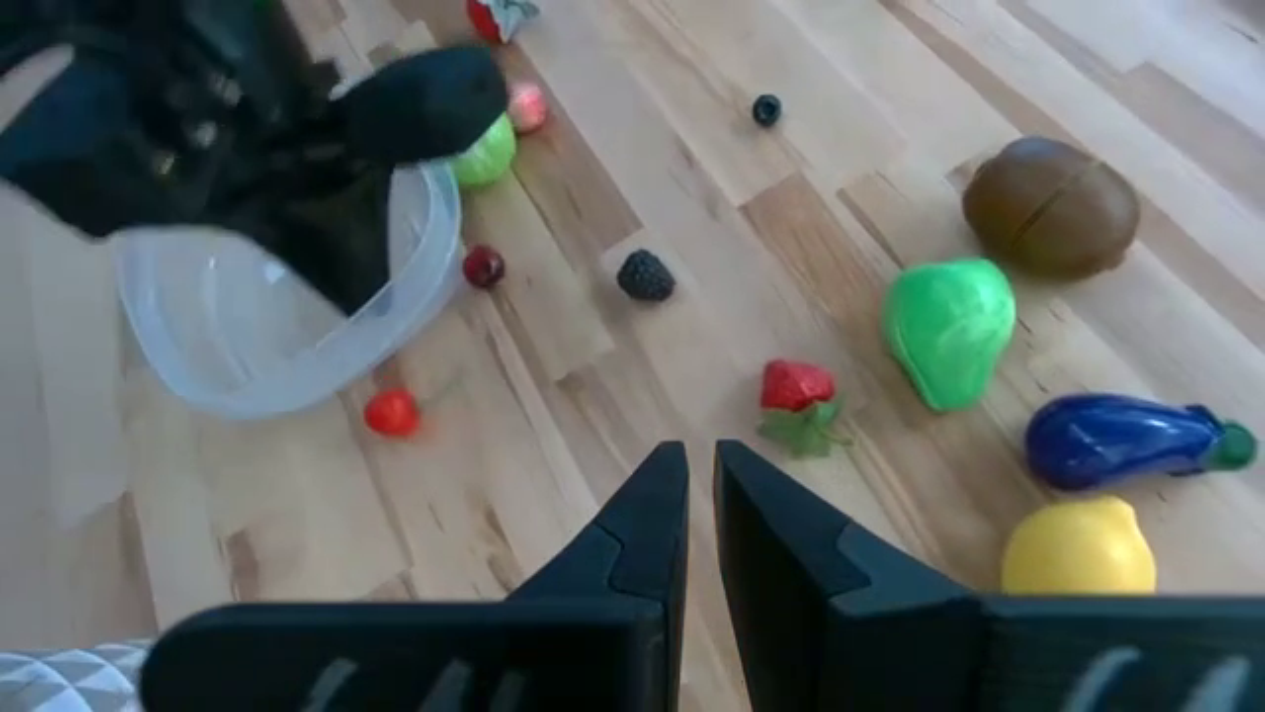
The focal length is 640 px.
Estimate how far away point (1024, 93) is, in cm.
31.6
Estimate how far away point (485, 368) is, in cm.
32.3
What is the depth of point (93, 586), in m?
0.323
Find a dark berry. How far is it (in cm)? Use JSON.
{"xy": [647, 273], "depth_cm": 30.5}
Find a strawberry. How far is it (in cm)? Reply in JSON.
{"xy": [795, 386], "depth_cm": 26.2}
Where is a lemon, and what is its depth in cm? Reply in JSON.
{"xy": [1078, 548], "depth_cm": 21.7}
